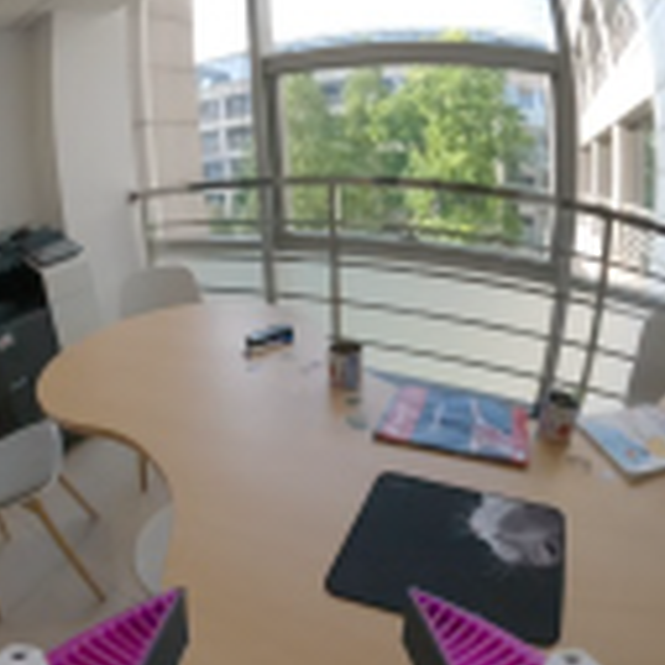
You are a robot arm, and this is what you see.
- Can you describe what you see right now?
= A light wooden table with a curved edge holds a dark mat, two cans, a glossy magazine and a few other items, next to a railing and large windows looking out on trees and buildings.
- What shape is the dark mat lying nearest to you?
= Rectangular with rounded corners
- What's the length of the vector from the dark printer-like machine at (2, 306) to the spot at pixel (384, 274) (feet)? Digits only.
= 6.0
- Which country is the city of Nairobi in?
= Nairobi is in Kenya.
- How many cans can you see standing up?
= There are two cans.
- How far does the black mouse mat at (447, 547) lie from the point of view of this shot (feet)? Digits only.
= 1.7
